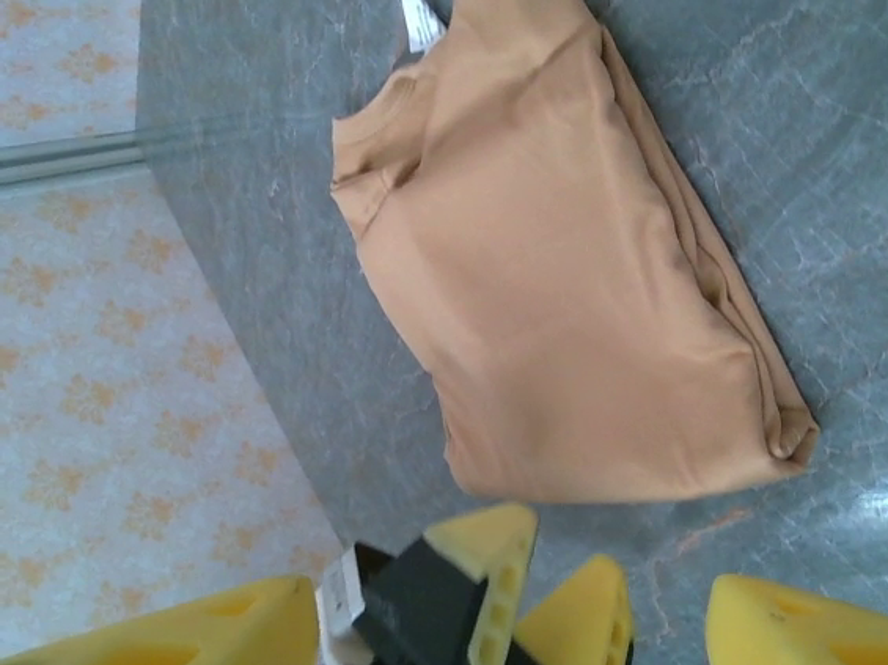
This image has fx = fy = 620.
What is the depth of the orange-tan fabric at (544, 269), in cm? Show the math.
Real span: about 20.5 cm
Opposite edges: (433, 47), (659, 498)
Apparent span = sqrt((659 - 433)^2 + (498 - 47)^2) = 504 px
Distance = focal length * real span / apparent span = 620 * 20.5 / 504 = 25.2 cm
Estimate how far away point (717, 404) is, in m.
0.219
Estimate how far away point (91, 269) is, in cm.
69.3
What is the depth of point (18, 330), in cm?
64.5
